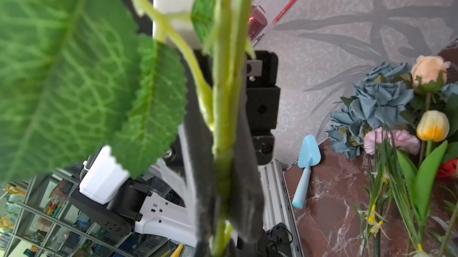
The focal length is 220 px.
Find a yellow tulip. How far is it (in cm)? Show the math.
Pixel: (433, 126)
Edge pixels: (431, 139), (435, 110)
Size in the image = sqrt((435 - 431)**2 + (139 - 110)**2) = 29 px
Actual size ~ 4.2 cm
Distance from the camera = focal length * actual size / size in the image = 220 * 4.2 / 29 = 31.9 cm
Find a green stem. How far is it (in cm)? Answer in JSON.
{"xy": [420, 228], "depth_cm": 30.7}
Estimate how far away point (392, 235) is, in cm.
35.6
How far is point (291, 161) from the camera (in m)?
0.723
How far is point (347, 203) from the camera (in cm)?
44.7
